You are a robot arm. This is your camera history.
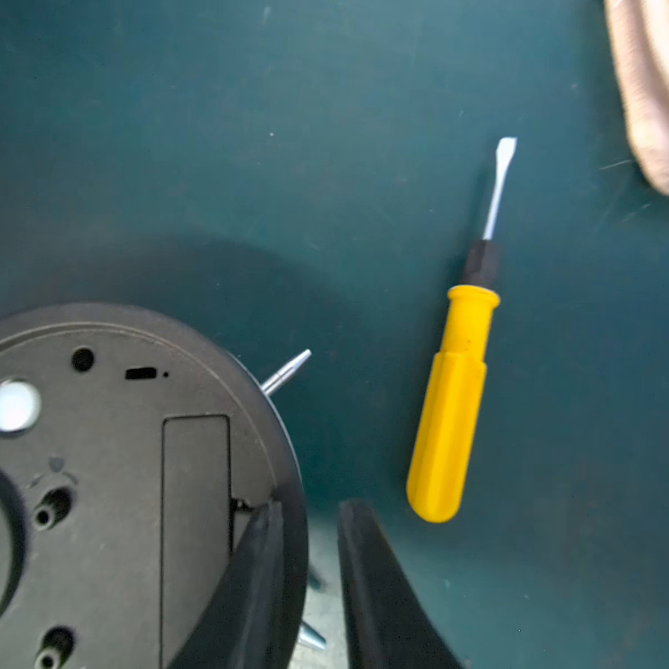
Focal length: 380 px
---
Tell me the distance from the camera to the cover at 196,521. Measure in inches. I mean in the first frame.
3.5 inches
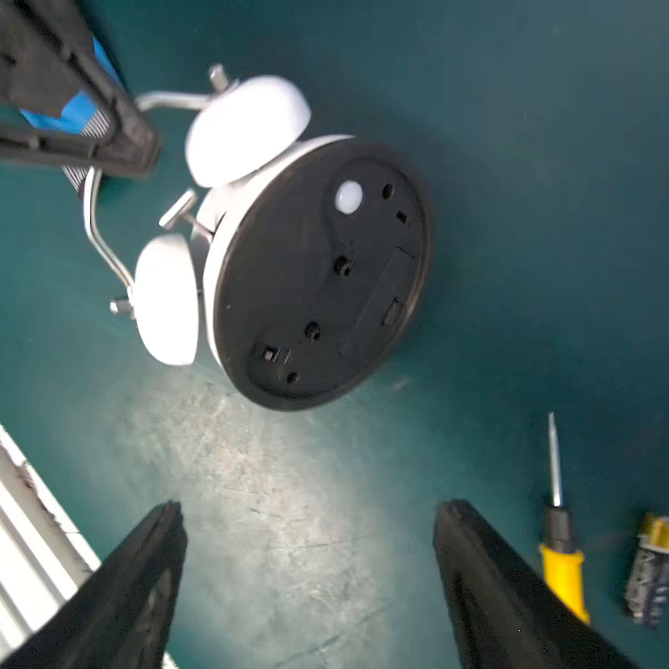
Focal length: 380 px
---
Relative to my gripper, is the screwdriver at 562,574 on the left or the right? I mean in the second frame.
Right
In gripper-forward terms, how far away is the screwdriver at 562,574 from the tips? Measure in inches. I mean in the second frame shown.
2.2 inches
